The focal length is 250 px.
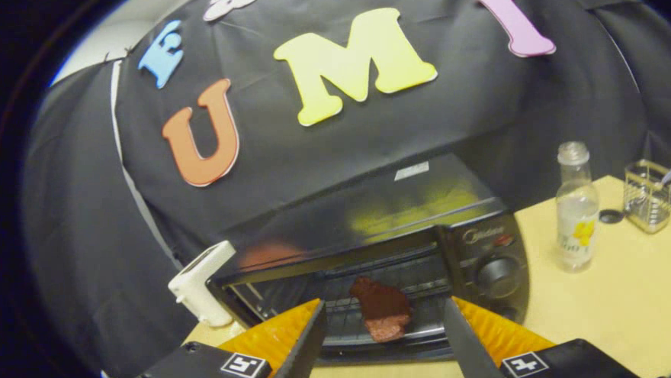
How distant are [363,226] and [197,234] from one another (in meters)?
0.800

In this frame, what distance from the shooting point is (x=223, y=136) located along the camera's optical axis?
658 mm

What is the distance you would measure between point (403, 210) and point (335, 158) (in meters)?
0.389

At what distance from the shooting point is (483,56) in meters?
0.430

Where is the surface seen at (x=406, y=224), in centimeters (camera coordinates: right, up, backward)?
(5.8, -3.3, -19.3)

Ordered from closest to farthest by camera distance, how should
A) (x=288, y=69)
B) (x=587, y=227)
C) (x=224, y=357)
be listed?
1. (x=224, y=357)
2. (x=587, y=227)
3. (x=288, y=69)

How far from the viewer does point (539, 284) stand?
0.227m

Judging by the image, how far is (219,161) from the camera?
2.239ft

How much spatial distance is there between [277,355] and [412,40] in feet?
2.201

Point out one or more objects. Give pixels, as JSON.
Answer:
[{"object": "food", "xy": [380, 315]}, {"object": "open oven", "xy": [380, 264]}]

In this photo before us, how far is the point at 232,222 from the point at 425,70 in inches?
28.83

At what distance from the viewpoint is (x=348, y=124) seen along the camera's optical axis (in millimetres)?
570

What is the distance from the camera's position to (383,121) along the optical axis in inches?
21.51

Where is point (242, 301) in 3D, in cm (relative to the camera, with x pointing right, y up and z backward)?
(-11.9, -14.7, -25.1)

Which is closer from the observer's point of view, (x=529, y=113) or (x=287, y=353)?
(x=287, y=353)

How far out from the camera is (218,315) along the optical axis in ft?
1.528

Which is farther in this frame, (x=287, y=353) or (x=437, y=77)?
(x=437, y=77)

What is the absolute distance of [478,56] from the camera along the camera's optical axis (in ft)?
1.427
